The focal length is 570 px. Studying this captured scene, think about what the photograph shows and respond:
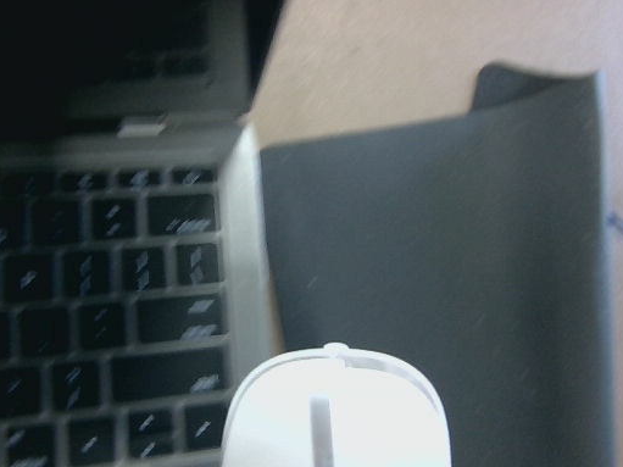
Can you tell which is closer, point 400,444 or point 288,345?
point 400,444

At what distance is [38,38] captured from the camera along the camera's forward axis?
138mm

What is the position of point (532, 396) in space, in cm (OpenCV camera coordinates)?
(8.6, 6.4, 22.5)

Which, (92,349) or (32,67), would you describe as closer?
(32,67)

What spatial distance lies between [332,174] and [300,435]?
12.0cm

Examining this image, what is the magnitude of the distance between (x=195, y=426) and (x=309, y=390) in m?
0.082

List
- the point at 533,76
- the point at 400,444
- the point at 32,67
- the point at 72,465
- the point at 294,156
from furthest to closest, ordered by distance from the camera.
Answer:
the point at 533,76 > the point at 294,156 > the point at 72,465 > the point at 32,67 > the point at 400,444

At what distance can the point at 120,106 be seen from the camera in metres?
0.190

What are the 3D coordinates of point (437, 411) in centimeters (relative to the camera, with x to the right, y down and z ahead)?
(3.0, 4.2, 13.7)

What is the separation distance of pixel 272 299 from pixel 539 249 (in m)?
0.109

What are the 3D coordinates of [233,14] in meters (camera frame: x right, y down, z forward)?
(-0.019, -0.054, 0.137)

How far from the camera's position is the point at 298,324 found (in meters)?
0.215

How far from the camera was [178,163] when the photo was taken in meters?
0.212

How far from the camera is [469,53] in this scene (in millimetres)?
252

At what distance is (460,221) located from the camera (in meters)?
0.233

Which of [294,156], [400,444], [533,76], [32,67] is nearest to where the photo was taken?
[400,444]

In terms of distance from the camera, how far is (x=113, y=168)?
20.7cm

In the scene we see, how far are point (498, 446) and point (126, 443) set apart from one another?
0.138 m

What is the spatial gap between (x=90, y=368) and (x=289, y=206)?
3.67 inches

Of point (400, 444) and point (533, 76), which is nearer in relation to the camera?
point (400, 444)

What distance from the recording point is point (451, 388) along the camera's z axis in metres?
0.220

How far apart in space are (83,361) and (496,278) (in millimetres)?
160

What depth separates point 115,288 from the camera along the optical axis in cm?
20.0
